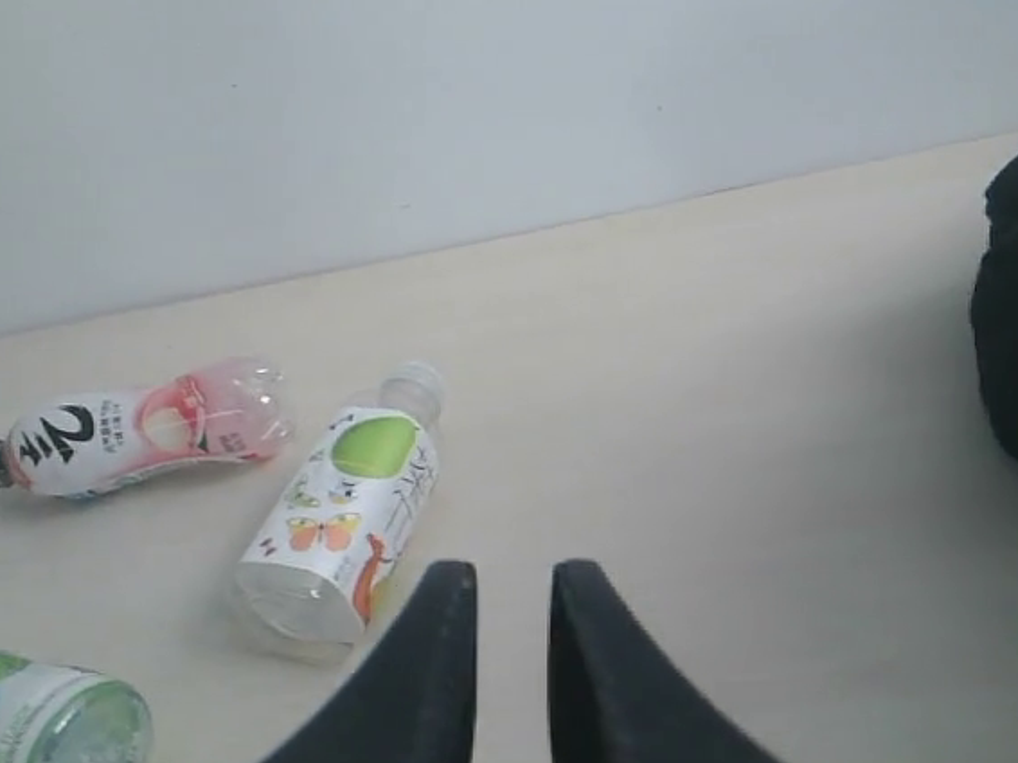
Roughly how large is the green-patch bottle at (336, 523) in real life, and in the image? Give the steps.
Real size ≈ 18.0 cm
Opposite edges: (275, 651), (414, 362)
Apparent size = √((414 - 275)² + (651 - 362)²) = 321 px
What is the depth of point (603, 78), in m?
0.65
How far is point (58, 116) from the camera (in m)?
0.66
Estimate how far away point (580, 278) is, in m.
0.66
